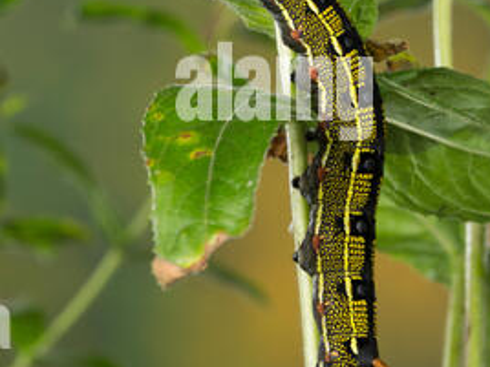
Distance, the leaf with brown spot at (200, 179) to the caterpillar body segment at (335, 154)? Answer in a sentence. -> It's about 1.9 cm.
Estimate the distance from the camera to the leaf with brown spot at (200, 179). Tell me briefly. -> 23.1 cm.
